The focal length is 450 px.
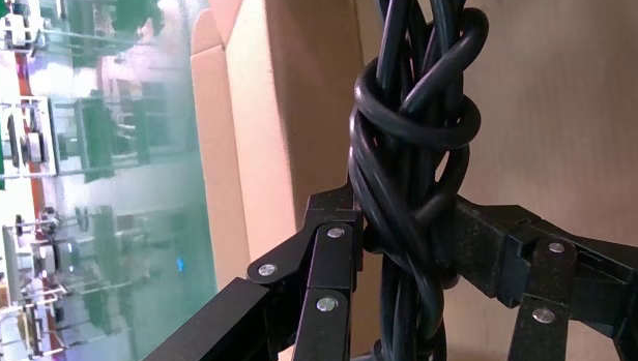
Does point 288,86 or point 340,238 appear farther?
point 288,86

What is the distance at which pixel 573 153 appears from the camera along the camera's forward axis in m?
0.164

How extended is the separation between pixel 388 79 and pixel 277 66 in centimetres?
12.4

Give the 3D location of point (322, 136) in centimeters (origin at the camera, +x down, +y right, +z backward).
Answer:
(-2.5, 0.3, -25.1)

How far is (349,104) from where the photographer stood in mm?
259

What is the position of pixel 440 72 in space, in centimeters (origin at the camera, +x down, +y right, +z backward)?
(-3.0, 3.4, -12.1)

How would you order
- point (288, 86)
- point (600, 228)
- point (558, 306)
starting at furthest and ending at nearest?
1. point (288, 86)
2. point (600, 228)
3. point (558, 306)

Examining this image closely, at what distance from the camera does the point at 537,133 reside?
0.576 feet

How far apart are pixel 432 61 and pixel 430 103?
1.2cm

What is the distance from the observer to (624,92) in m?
0.148

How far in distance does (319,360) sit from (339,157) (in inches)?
6.91

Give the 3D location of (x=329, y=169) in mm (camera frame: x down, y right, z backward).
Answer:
(-6, 7, -250)

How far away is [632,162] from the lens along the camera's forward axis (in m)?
0.148

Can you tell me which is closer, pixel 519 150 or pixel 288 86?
pixel 519 150

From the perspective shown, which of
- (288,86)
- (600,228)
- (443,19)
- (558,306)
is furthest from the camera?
(288,86)

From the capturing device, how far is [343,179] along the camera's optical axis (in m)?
0.253

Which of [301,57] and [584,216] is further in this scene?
[301,57]

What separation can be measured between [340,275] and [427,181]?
4.7 centimetres

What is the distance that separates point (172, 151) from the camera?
7.710 ft

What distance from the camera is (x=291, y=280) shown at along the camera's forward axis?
0.368 ft

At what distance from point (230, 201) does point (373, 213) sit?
0.292 metres

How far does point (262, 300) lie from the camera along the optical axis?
0.341ft

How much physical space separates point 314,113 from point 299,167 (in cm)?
3.1
